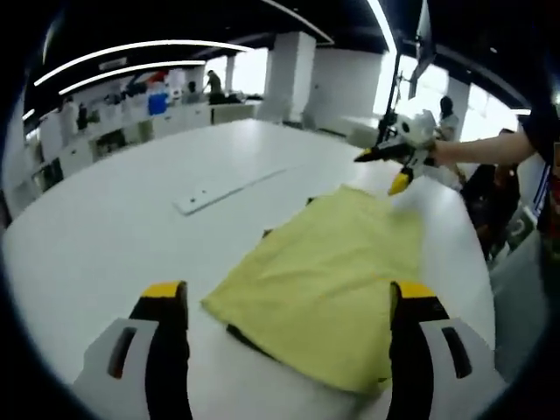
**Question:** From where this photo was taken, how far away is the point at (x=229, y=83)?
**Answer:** Approximately 483.6 cm.

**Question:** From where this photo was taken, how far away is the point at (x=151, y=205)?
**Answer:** Approximately 28.9 cm.

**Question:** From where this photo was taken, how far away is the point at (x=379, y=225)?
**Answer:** Approximately 30.3 cm.

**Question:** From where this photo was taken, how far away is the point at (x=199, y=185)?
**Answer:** Approximately 36.2 cm.

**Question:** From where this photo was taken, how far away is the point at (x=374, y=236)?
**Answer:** Approximately 27.8 cm.

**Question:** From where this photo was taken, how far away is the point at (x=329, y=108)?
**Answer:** Approximately 431.0 cm.

